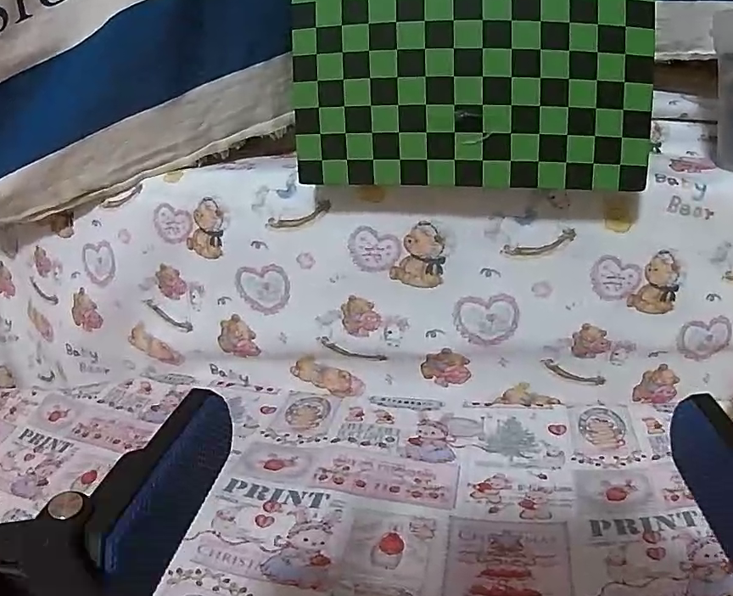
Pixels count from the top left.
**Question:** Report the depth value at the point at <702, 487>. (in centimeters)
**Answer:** about 8.4 centimeters

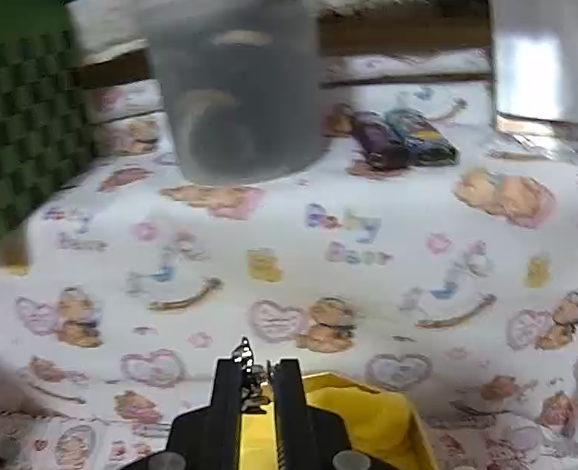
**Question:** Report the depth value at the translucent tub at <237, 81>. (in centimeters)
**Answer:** about 19.6 centimeters

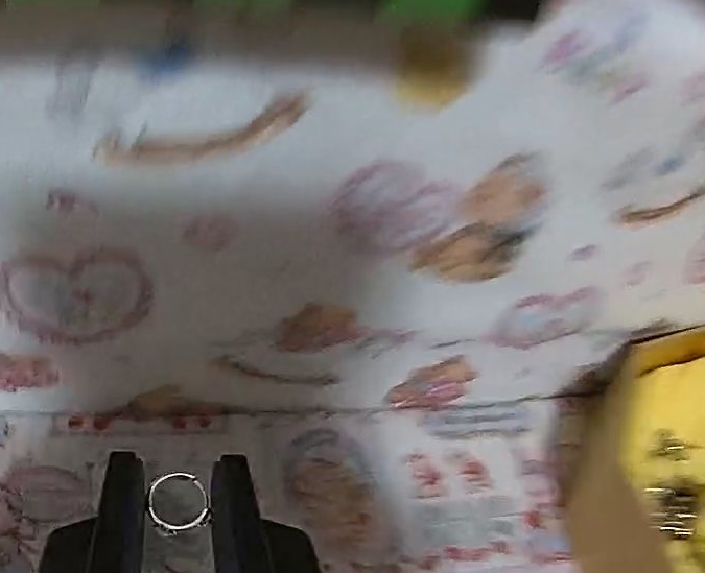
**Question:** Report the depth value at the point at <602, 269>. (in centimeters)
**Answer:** about 17.6 centimeters

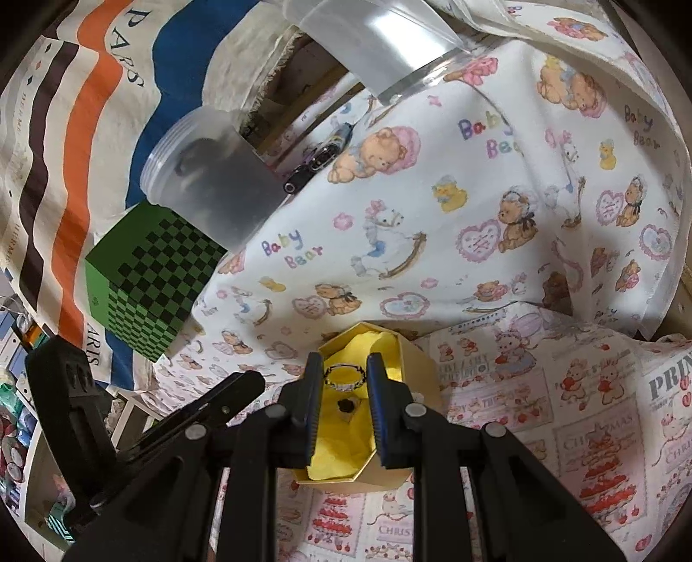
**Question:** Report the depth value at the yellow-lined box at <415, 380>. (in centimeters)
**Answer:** about 13.9 centimeters

